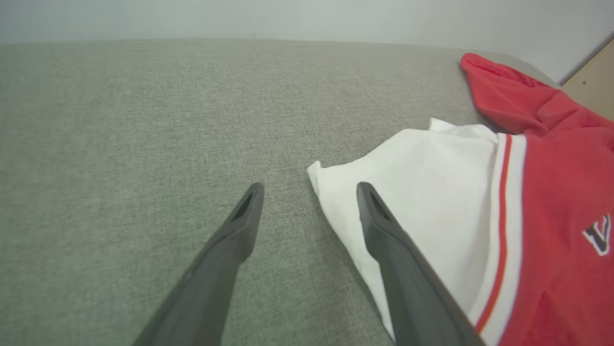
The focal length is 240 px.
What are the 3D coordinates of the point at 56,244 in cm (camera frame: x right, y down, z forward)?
(-10.8, 2.7, 9.4)

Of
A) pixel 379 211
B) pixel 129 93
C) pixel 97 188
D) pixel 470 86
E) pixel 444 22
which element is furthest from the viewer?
pixel 444 22

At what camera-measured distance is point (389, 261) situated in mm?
71

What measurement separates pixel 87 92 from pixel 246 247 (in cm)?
15.6

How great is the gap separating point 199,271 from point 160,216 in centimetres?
6.2

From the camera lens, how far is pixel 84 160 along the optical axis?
117 mm

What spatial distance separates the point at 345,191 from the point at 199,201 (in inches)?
3.28

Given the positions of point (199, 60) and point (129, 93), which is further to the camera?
point (199, 60)

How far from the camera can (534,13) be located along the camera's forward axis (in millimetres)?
575

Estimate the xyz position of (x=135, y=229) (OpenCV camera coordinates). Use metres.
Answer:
(-0.079, 0.022, 0.105)

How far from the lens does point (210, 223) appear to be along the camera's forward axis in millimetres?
115

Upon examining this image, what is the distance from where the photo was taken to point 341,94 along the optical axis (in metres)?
0.21

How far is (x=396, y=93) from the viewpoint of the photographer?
23.4cm

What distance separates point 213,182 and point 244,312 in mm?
67

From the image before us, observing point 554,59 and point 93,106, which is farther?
point 554,59

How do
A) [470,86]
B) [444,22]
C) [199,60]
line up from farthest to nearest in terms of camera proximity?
[444,22]
[470,86]
[199,60]

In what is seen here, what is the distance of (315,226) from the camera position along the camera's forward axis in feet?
0.42

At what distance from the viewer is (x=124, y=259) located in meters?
0.10

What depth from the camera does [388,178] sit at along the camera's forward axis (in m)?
0.16

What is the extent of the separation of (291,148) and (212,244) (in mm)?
94

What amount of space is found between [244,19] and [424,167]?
0.42 meters

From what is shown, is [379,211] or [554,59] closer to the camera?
[379,211]

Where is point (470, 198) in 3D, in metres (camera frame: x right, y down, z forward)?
(0.106, 0.010, 0.147)
